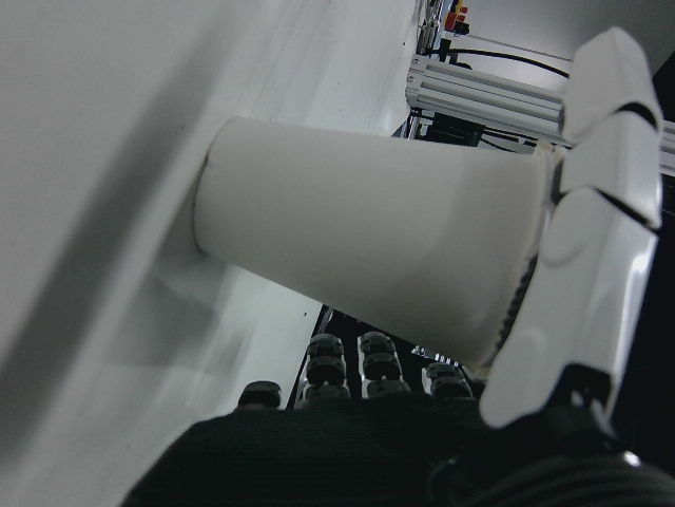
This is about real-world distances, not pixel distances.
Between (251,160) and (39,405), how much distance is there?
0.089 metres

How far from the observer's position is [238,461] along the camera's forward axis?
3.50 inches

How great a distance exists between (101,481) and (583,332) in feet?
0.515

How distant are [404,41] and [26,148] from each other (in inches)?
21.05

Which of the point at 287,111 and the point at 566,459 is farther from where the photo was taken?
the point at 287,111

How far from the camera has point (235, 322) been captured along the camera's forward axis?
0.255 metres

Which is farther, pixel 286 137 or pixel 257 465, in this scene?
pixel 286 137

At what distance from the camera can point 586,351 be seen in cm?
7.1

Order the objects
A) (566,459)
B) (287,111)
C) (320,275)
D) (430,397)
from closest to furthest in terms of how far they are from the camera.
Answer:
(566,459) < (430,397) < (320,275) < (287,111)

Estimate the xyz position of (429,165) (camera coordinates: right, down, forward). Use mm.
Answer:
(26, -26, 141)

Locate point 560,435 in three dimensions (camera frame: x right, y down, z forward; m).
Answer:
(0.031, 0.025, 0.069)

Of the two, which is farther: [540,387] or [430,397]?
[430,397]

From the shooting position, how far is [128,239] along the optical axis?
0.132m

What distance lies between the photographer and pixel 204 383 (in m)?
0.233

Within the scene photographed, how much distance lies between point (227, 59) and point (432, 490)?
13.6cm

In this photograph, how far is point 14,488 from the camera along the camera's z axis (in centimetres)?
11.6

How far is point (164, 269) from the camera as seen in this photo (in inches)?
6.19

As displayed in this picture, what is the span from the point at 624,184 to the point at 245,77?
0.437 feet

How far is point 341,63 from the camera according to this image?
0.303 meters

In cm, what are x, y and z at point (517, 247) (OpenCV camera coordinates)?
(4.6, -0.2, 12.6)

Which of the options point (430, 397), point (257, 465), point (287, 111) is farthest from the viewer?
point (287, 111)

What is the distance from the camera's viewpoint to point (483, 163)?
13.8cm

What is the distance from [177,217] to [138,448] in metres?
0.090
